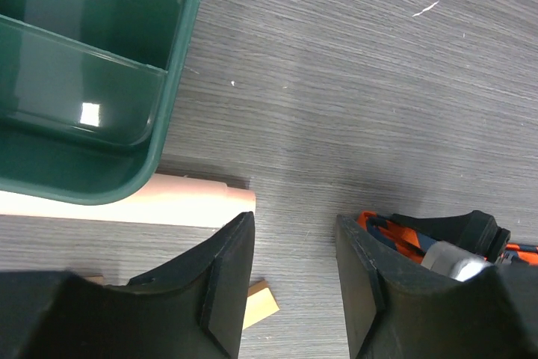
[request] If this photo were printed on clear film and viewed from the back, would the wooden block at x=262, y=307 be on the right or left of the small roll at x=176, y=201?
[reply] left
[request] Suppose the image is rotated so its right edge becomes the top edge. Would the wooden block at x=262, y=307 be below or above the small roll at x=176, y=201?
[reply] above
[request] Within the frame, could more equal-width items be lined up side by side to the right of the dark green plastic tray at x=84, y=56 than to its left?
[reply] yes
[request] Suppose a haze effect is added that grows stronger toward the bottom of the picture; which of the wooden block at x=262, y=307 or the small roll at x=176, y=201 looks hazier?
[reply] the wooden block
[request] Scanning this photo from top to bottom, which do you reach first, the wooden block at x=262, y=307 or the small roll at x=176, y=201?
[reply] the small roll
